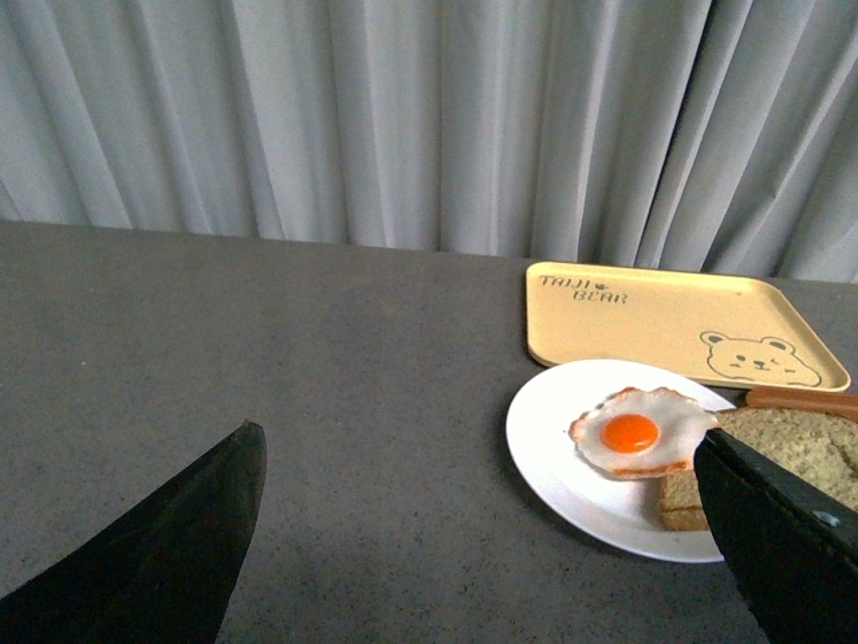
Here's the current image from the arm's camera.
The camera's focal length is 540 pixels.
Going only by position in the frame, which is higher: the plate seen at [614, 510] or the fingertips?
the fingertips
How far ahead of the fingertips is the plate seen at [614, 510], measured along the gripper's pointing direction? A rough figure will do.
18 centimetres
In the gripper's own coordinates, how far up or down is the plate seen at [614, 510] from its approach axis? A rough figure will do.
23 centimetres down
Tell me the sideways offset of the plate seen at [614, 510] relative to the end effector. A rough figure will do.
12 centimetres to the right
